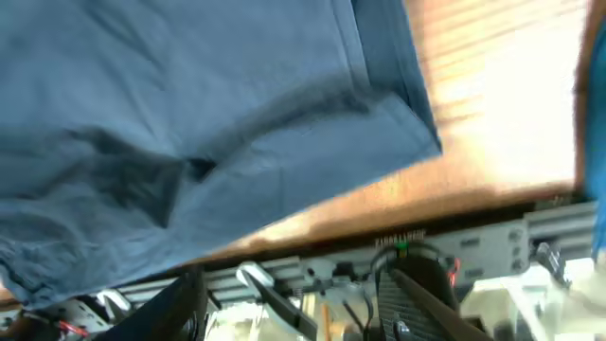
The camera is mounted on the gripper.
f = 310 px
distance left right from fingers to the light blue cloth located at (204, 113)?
8.1 cm to the left.

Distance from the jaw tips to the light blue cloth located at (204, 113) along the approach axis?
18.0 cm.

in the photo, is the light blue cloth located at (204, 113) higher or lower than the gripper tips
Higher.

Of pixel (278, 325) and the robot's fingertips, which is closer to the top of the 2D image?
The robot's fingertips.

